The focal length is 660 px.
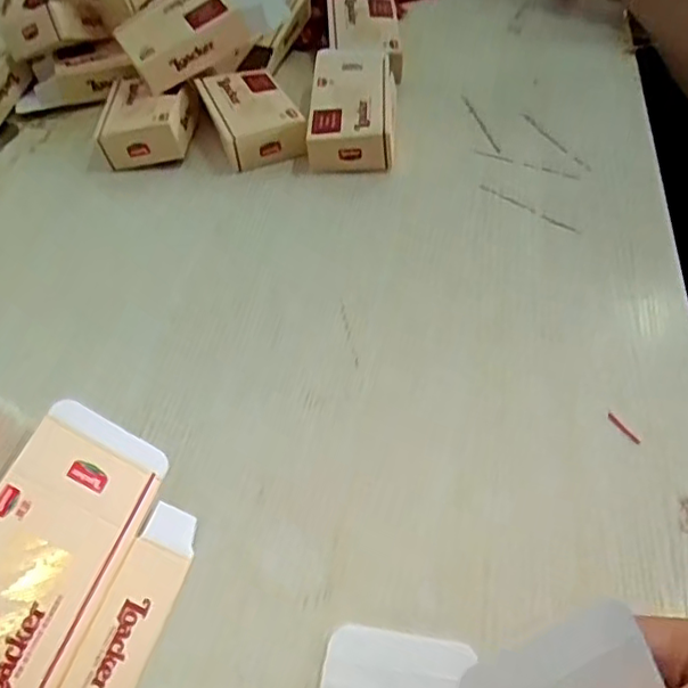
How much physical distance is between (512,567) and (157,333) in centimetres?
27.6

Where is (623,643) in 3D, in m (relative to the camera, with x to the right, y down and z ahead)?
(0.095, 0.101, 0.225)

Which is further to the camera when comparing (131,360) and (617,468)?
(131,360)

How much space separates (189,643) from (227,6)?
1.672ft

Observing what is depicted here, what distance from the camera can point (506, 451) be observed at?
1.254 feet

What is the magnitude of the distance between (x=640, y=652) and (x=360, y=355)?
244 millimetres

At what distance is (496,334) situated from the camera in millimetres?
440

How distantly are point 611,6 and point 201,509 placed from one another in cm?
64.1

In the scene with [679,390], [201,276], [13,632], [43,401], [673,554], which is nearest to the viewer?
[13,632]

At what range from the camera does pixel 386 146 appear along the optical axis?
1.774 feet

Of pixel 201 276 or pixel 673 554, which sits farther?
pixel 201 276

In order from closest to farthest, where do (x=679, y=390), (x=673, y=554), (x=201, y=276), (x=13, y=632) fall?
1. (x=13, y=632)
2. (x=673, y=554)
3. (x=679, y=390)
4. (x=201, y=276)

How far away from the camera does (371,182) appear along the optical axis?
1.811ft

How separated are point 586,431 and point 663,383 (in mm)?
60

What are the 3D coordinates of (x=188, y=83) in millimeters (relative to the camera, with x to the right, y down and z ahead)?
(-141, -236, 600)

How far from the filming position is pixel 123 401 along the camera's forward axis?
42.4 cm

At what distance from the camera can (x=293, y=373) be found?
1.394 feet

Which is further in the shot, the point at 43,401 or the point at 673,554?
the point at 43,401

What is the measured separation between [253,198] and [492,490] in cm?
31.2

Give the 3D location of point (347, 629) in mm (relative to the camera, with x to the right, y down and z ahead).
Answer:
(2, 138, 319)

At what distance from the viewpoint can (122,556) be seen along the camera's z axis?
33.3 cm

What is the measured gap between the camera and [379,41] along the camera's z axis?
0.635 m

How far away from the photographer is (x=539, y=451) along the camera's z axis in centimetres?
38.3
